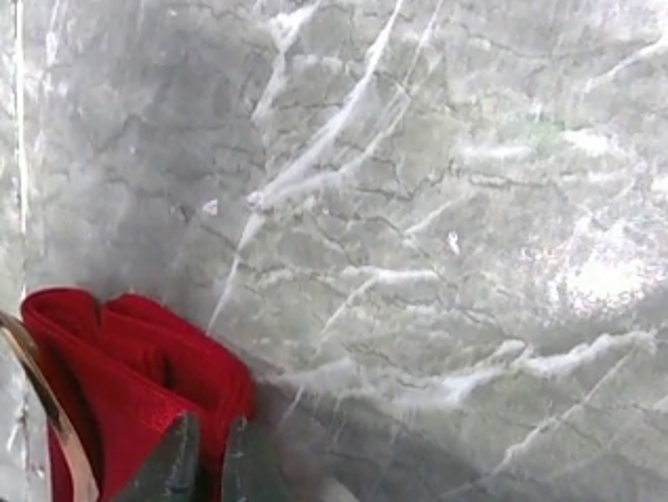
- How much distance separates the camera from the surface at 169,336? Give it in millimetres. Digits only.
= 165
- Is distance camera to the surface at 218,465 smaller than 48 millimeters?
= nope
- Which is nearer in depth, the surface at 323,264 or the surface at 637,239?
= surface at 637,239
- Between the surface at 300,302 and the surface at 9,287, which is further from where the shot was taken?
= surface at 9,287
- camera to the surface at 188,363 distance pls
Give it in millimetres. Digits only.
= 161
